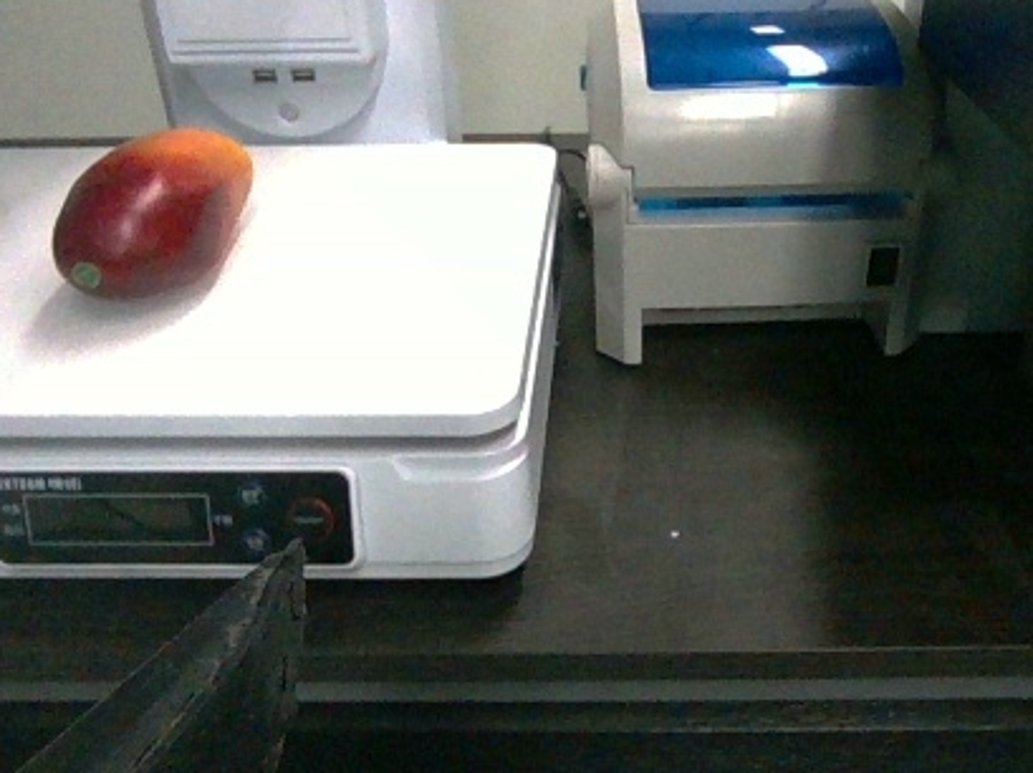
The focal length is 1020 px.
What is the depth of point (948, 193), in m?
0.50
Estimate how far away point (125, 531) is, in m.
0.36
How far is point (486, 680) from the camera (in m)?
0.38
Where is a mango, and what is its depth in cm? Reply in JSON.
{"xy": [150, 210], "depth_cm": 39.7}
